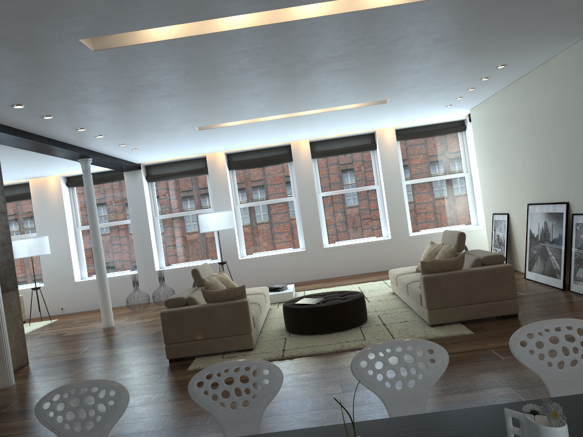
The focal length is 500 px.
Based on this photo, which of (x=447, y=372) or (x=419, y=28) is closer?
(x=447, y=372)

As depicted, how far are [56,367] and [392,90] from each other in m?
5.70

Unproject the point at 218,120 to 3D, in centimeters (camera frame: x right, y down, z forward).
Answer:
(-108, -145, 749)

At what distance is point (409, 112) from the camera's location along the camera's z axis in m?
9.11

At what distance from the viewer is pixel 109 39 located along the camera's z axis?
4.08 m

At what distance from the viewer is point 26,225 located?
37.4 ft

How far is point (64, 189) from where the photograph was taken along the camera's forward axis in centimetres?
1108

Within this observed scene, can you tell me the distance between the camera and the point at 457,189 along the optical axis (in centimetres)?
1104

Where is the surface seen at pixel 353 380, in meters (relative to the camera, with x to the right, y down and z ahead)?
(0.52, 1.37, 4.27)

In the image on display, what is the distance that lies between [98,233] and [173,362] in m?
3.75

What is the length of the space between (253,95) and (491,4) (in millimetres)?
2957

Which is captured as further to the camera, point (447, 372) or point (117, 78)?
point (117, 78)

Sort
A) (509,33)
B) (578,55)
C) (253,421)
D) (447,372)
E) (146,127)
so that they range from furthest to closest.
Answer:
(146,127), (578,55), (509,33), (447,372), (253,421)

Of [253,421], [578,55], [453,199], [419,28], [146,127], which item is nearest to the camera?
[253,421]

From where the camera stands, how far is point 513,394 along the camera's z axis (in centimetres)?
355

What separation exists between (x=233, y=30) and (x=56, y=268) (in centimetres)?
876

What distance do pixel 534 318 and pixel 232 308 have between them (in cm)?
327

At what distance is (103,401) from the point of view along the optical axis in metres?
2.25

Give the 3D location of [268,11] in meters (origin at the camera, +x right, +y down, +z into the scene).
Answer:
(-0.18, -1.66, 4.03)

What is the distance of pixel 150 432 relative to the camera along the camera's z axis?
3761 mm

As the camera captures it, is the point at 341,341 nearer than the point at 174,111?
Yes

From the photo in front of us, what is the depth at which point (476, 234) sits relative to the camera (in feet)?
35.1

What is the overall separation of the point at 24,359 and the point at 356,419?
16.1 feet
